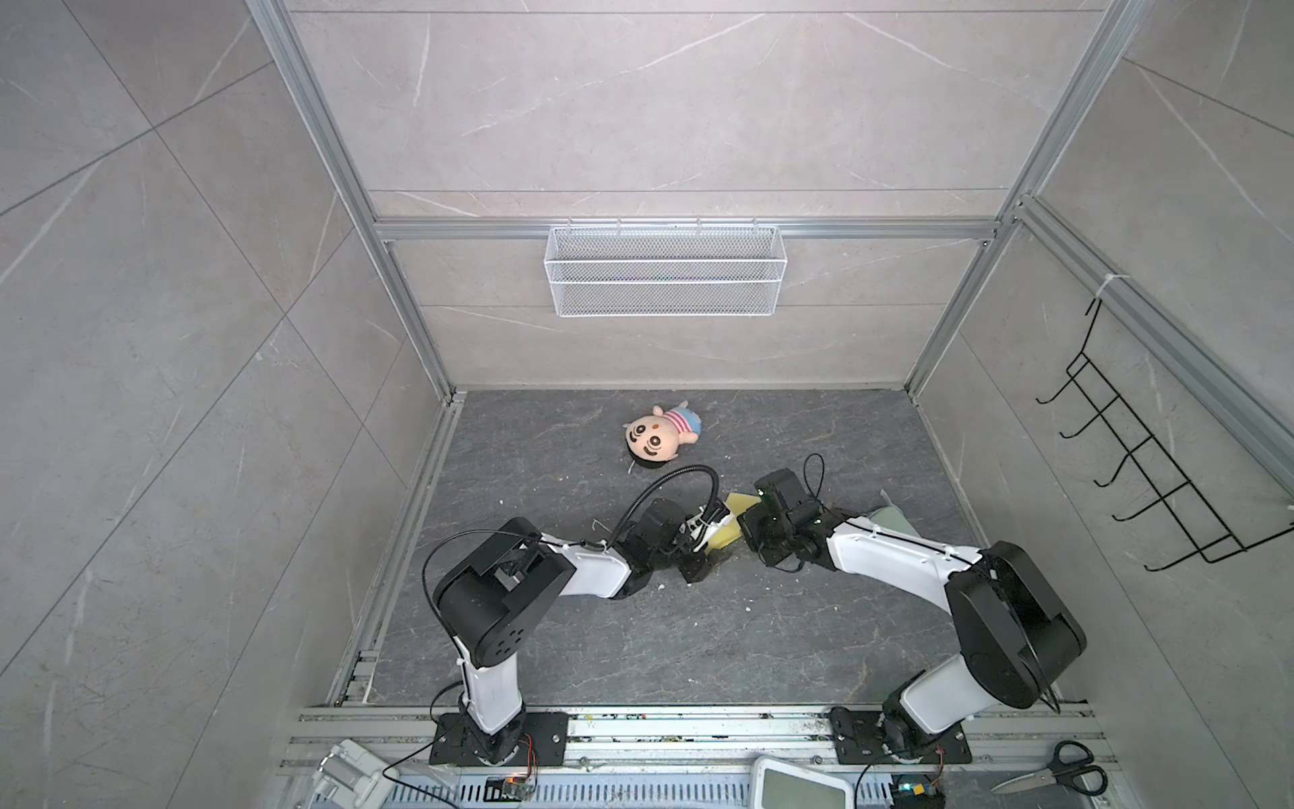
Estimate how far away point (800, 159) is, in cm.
86.0
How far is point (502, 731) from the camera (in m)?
0.639
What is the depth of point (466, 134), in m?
0.825
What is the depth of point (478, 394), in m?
1.224
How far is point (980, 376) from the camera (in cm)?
103.8
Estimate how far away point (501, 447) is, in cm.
111.7
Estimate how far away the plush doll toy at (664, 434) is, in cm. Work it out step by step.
Opposite edges: (628, 453), (699, 414)
Physical size ≈ 18.3 cm
Apparent size = sqrt((699 - 628)^2 + (453 - 414)^2) = 81 px
Focal length ≈ 490 px
Distance = focal length * physical size / apparent size = 490 * 18.3 / 81 = 110.7 cm
